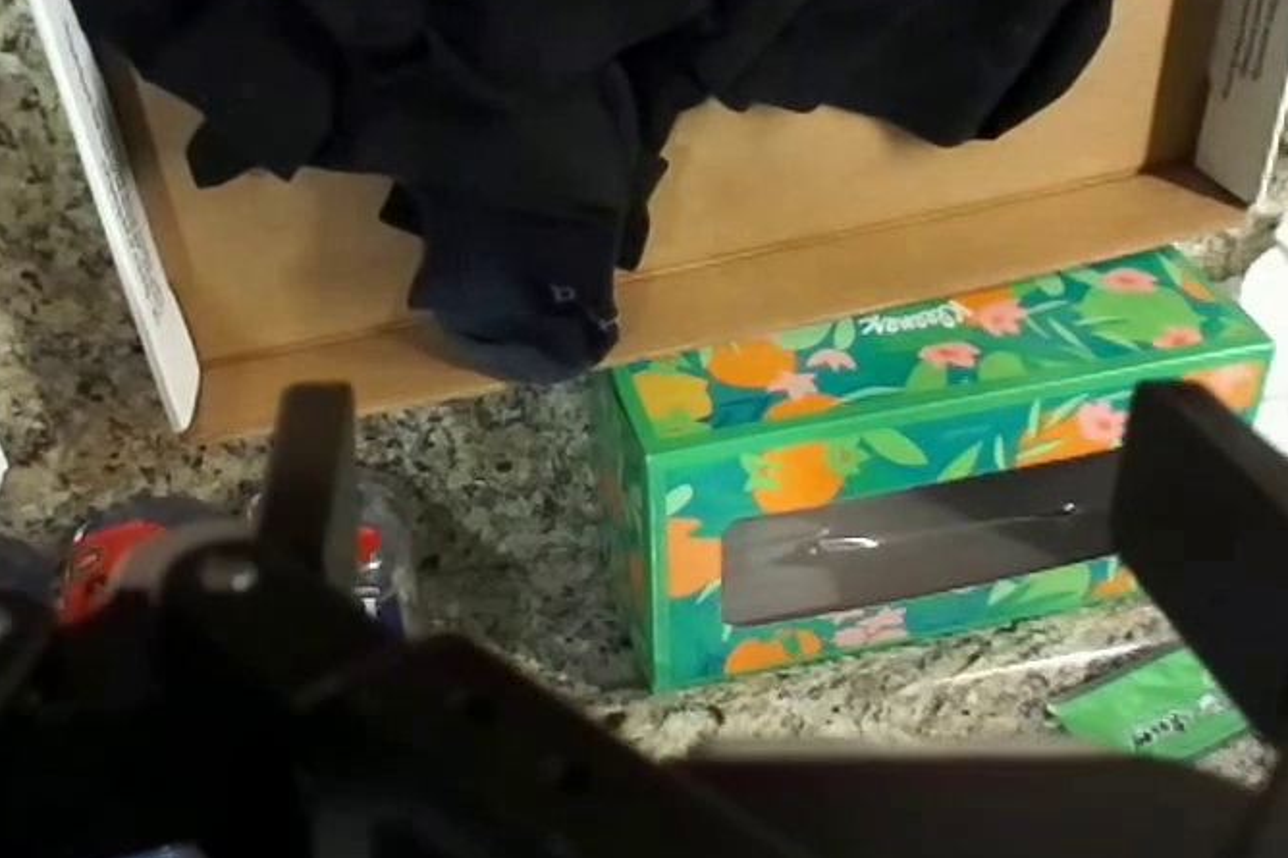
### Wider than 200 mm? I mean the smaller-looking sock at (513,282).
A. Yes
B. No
B

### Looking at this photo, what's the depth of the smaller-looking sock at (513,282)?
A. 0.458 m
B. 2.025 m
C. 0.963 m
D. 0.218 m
A

